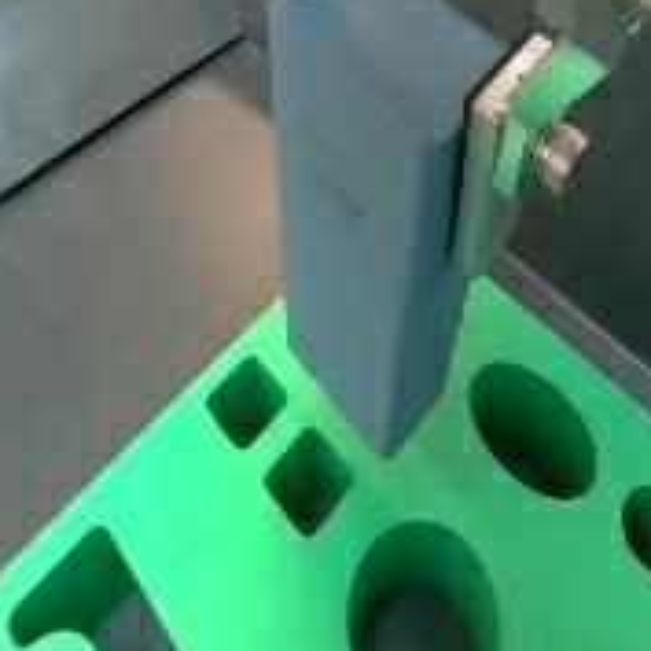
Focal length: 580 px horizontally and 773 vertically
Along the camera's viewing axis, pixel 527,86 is 101 mm out.
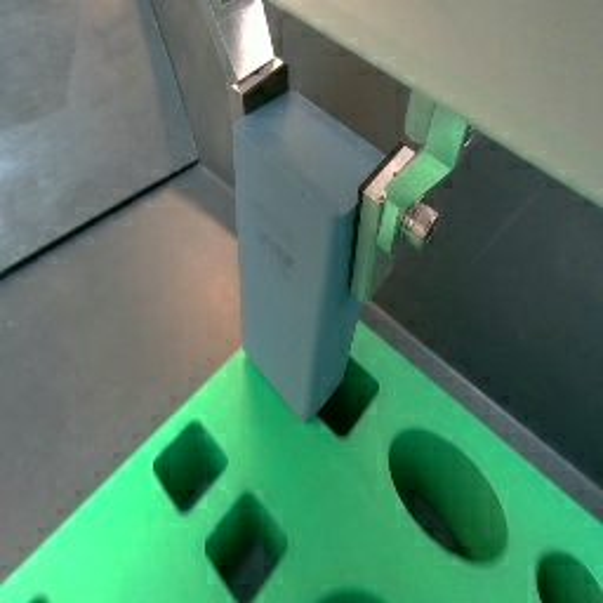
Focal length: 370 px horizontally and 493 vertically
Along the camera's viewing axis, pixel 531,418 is 236 mm out.
